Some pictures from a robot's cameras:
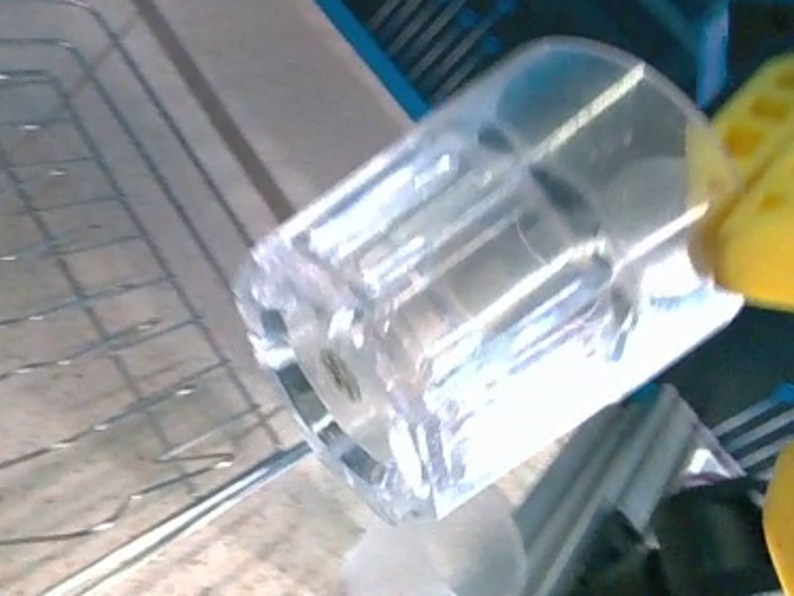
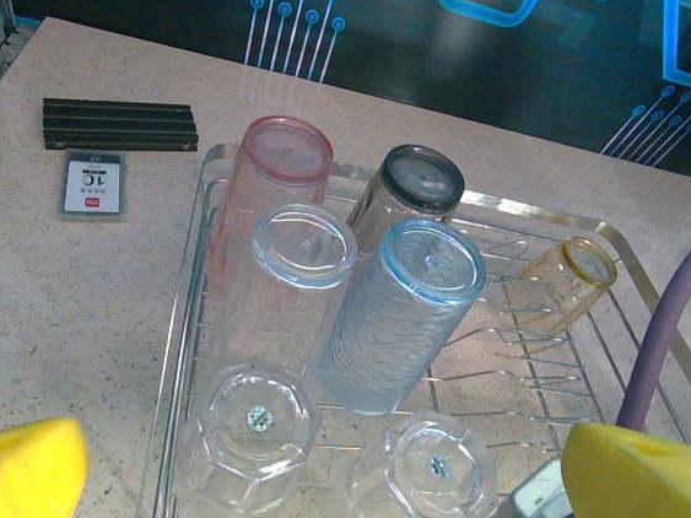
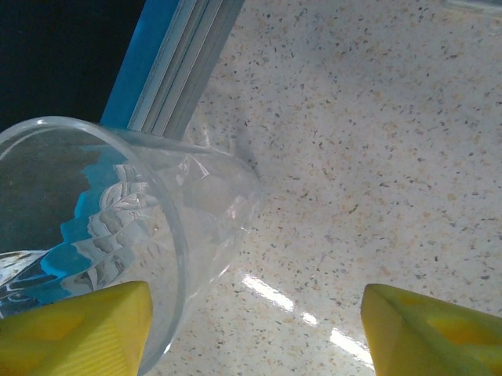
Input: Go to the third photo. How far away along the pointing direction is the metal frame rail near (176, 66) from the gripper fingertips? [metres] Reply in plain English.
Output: The remaining forward travel before the fingers are even with the metal frame rail near (176, 66) is 0.174 m.
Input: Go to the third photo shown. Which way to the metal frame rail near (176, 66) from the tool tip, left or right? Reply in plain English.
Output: The lateral correction needed for the metal frame rail near (176, 66) is to the left.
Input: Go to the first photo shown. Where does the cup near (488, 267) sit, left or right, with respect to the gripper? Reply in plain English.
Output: To line up with the cup near (488, 267), the gripper must shift right.
